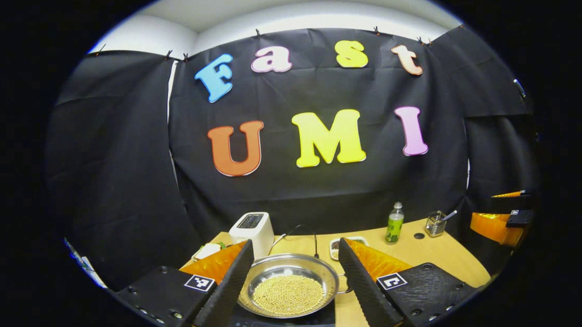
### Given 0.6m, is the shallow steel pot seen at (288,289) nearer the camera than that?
yes

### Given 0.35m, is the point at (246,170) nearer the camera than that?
no

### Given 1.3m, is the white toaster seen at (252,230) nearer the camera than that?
yes

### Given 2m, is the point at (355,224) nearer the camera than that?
yes

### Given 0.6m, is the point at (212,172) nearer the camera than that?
no

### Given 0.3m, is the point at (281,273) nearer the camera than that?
no

